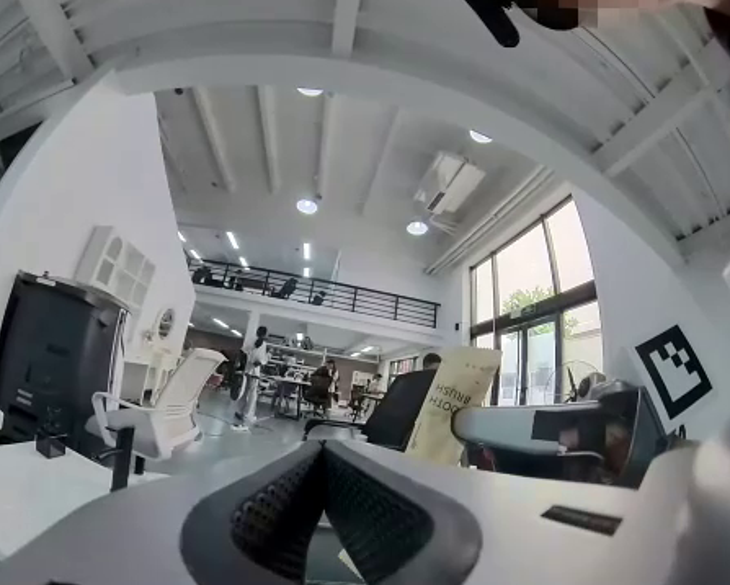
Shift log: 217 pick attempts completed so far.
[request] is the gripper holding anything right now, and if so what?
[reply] Nothing that I can see
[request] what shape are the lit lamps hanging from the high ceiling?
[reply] Round
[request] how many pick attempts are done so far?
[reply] 217 pick attempts
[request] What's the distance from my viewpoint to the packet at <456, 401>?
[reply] 0.18m.
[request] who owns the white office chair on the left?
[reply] Can't tell from the photo
